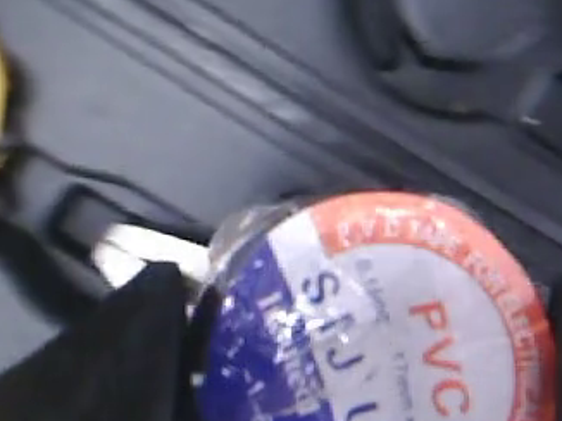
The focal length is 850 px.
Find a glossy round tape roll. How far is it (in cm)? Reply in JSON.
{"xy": [376, 395], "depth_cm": 10.6}
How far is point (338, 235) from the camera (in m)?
0.11
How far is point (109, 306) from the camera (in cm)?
9.9
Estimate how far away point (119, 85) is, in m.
0.18
